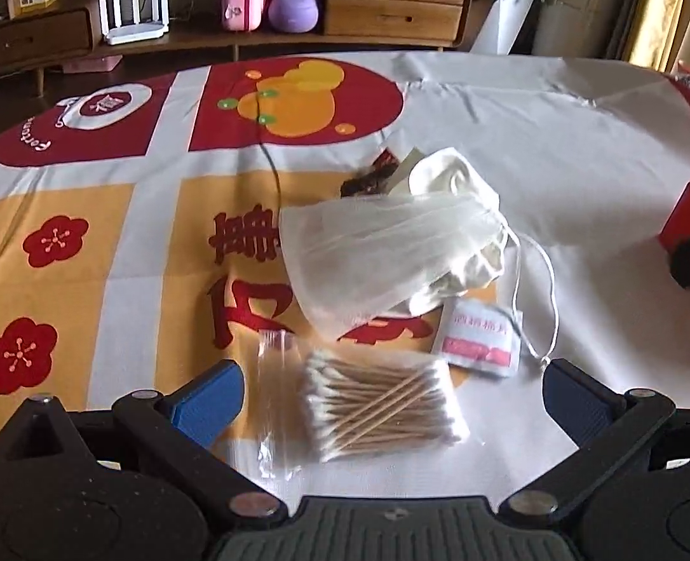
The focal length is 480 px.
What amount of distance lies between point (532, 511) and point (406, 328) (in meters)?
0.205

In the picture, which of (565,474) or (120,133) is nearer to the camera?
(565,474)

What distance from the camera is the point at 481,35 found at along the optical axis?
1.516 metres

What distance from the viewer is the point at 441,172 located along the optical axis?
27.6cm

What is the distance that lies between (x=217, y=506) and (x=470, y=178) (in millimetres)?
252

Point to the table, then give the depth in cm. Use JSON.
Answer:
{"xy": [589, 158], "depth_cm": 41.3}

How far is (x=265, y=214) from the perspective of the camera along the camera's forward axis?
31.4cm

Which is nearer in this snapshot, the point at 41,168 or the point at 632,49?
the point at 41,168

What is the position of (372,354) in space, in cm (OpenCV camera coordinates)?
(1.3, 3.7, 23.4)

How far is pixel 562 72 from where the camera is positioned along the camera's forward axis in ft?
1.852

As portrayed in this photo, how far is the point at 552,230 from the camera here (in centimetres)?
32.7

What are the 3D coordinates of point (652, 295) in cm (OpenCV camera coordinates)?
(21.5, 1.4, 28.6)

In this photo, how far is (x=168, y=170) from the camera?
1.140ft

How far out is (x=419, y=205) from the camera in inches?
10.14

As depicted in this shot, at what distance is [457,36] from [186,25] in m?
0.972

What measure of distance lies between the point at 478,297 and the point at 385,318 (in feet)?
0.192

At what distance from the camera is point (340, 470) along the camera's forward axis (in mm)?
201
